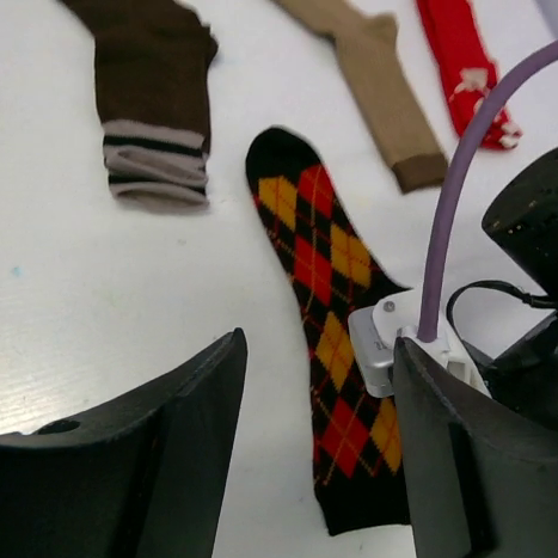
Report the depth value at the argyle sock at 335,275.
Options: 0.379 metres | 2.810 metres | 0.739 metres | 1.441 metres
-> 0.379 metres
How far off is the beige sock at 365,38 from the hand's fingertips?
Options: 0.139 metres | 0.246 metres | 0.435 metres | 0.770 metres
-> 0.435 metres
